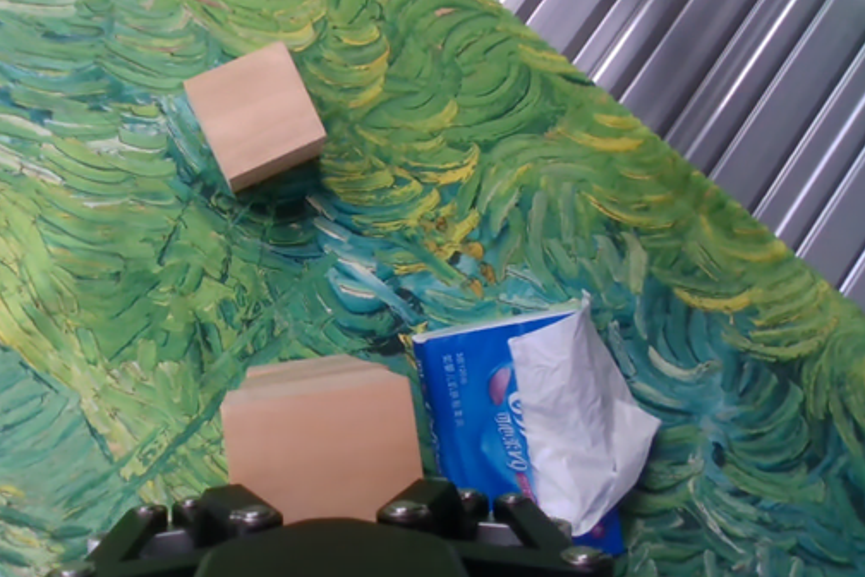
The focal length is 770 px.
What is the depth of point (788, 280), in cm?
51.3
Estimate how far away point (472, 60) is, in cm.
50.0
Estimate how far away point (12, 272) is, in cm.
46.0
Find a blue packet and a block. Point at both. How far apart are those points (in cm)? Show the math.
Blue packet: at (462, 354), depth ≈ 44.2 cm
Block: at (248, 97), depth ≈ 42.6 cm
Offset in the image plane ≈ 18.7 cm
Depth offset = 44.2 - 42.6 = 1.6 cm
Distance = √(offset in the image plane² + depth offset²) = √(18.7² + 1.6²) = 18.8 cm
